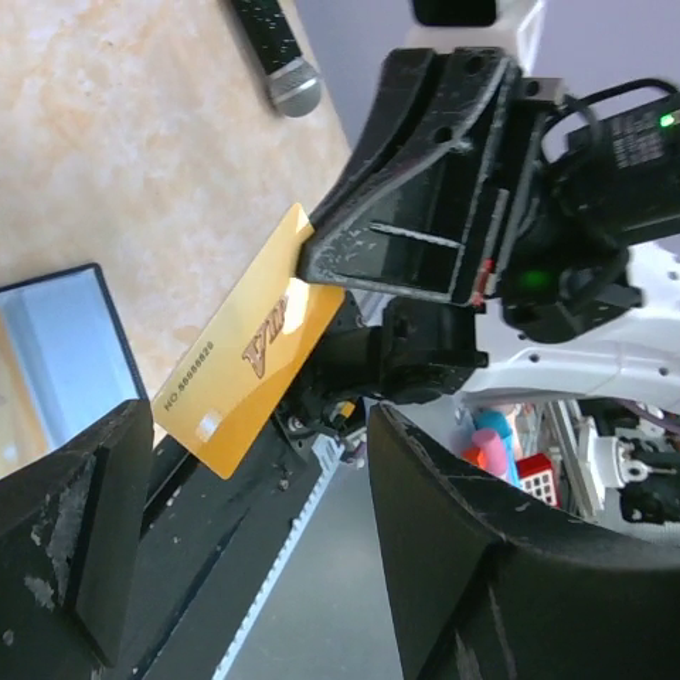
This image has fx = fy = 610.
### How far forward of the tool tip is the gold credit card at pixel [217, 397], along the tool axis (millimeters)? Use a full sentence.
Measured along the approach axis, the fingertips are short of the gold credit card at pixel [217, 397] by 32 mm.

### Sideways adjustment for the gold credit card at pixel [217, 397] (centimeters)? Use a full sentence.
Compared with the fingertips, the gold credit card at pixel [217, 397] sits off to the side by 1.2 cm left.

